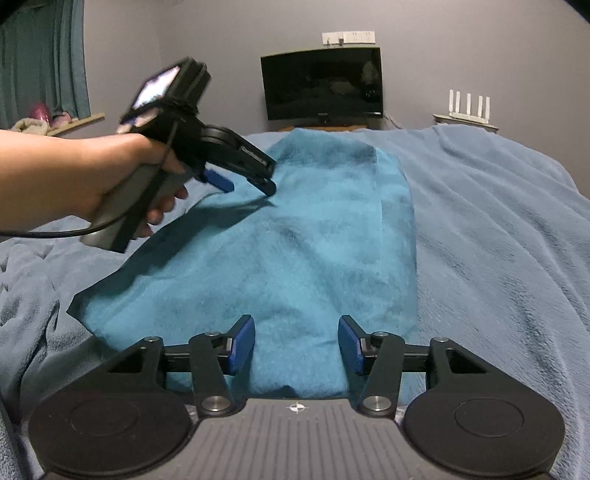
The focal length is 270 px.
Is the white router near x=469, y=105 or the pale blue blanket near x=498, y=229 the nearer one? The pale blue blanket
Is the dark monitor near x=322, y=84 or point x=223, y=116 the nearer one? The dark monitor near x=322, y=84
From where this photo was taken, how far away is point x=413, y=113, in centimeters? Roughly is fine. Approximately 185 centimeters
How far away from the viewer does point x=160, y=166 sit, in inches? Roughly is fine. Approximately 8 inches
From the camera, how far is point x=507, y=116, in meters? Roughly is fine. Approximately 1.53 meters
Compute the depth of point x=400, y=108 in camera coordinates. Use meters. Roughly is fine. Approximately 1.86 meters
